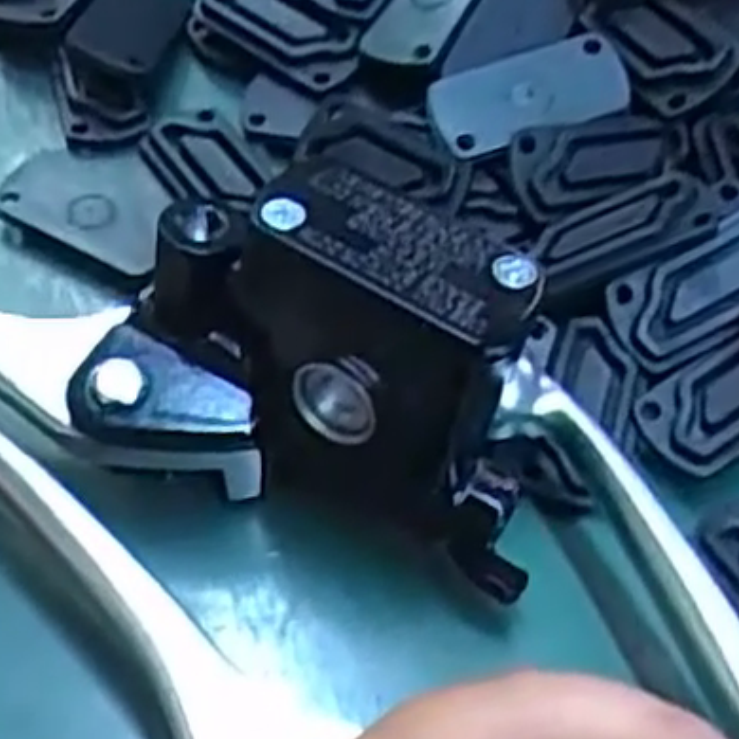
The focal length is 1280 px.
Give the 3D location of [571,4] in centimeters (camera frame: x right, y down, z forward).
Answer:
(5.2, -9.4, 34.0)

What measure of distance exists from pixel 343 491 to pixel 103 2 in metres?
0.16

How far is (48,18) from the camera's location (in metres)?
0.35

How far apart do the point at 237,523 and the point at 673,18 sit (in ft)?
0.54

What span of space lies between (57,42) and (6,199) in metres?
0.06

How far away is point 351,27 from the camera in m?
0.34

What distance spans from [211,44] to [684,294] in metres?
0.15

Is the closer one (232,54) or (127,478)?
(127,478)

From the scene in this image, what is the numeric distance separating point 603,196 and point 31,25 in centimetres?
16.1

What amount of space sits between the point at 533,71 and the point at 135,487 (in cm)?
14.3

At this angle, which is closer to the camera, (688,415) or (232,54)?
(688,415)

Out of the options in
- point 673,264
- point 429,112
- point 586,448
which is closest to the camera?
point 586,448

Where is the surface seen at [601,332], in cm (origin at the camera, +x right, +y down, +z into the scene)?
(5.3, -0.8, 29.6)

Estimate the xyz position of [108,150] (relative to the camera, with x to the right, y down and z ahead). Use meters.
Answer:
(-0.068, -0.057, 0.335)

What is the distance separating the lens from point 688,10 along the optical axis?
32.3 cm

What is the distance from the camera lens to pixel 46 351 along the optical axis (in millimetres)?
272

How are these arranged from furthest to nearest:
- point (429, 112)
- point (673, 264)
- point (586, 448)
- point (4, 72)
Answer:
point (4, 72) → point (429, 112) → point (673, 264) → point (586, 448)

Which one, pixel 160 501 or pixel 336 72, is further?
pixel 336 72

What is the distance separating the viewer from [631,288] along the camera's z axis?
0.958ft

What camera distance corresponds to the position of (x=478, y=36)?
328 millimetres

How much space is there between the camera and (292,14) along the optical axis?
0.35 m

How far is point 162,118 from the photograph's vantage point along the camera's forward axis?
335 millimetres

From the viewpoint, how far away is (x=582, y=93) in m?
0.32
